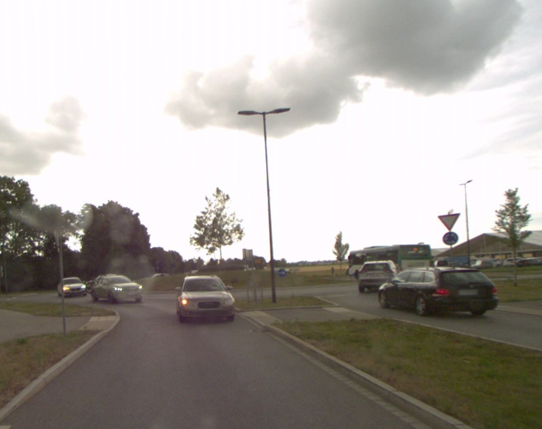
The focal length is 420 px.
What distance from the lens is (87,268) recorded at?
5585 cm

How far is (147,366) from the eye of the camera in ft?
23.2

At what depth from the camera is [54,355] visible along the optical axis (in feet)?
24.6

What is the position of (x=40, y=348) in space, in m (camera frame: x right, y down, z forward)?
(-5.15, 2.93, 8.27)

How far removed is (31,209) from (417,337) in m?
53.9

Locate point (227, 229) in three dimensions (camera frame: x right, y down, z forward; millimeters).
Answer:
(-4576, 1457, 41869)

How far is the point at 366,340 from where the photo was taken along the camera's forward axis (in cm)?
951

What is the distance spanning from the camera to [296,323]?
12550 millimetres

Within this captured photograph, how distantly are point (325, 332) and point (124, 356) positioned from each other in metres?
5.25

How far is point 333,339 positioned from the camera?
958 centimetres

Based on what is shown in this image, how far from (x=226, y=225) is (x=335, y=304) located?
2080 centimetres

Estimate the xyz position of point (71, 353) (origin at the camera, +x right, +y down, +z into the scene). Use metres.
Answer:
(-3.91, 2.69, 7.38)

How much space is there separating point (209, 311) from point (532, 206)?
21.4m

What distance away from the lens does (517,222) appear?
2732 centimetres

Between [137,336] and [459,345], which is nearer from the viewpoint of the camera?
[459,345]

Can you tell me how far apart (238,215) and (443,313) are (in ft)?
94.0

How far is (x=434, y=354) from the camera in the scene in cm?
803

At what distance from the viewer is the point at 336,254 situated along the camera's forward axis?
5617cm

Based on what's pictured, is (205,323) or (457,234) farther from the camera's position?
(457,234)

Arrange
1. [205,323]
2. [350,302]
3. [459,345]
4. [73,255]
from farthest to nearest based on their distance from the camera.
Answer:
[73,255]
[350,302]
[205,323]
[459,345]

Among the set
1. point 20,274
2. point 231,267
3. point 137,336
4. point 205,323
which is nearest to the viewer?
point 137,336

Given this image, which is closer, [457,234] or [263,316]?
[263,316]

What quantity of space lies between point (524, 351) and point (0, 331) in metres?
13.4
